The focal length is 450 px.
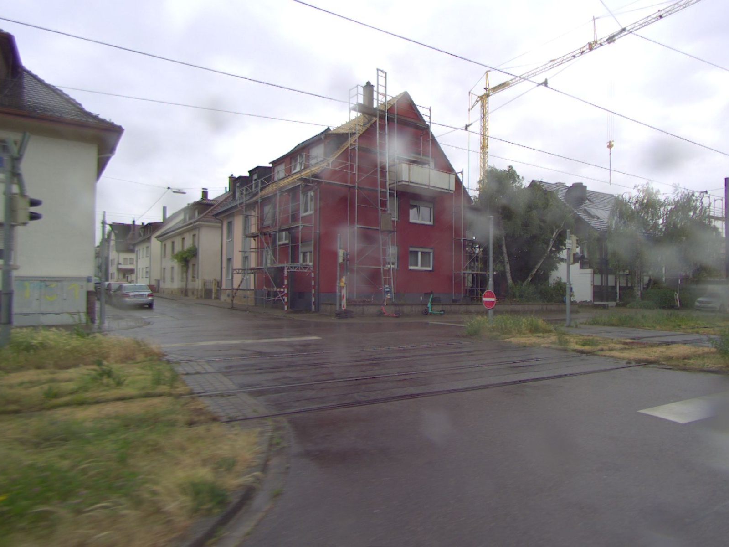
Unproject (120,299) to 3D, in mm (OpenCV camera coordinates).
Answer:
(-13956, 1444, 26226)

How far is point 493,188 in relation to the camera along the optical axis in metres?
27.1

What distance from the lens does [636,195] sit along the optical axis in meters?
39.4

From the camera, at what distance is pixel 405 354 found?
9.30 metres

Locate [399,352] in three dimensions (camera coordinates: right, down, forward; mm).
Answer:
(745, 1603, 9423)

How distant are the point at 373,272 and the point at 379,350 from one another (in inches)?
607

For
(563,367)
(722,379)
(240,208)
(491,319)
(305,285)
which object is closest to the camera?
(563,367)

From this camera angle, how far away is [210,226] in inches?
1648

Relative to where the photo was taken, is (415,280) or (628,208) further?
(628,208)

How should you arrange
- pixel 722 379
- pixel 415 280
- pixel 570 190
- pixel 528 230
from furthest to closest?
pixel 570 190
pixel 528 230
pixel 415 280
pixel 722 379

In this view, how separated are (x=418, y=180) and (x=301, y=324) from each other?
10083 mm

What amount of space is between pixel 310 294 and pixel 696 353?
54.8ft

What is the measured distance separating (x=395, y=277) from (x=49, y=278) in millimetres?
16268

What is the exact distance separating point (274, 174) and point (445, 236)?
11.9 meters

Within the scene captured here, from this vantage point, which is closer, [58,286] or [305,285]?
[58,286]

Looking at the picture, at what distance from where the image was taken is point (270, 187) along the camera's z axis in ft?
82.9

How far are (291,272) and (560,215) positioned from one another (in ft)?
58.2

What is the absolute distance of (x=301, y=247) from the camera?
994 inches

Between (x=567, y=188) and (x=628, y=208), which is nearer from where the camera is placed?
(x=628, y=208)

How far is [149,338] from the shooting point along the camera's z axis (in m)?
9.48

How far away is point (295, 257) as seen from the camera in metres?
25.4

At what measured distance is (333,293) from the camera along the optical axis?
23.5 metres

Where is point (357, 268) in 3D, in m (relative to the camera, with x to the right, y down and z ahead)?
(-0.38, -0.25, 24.46)
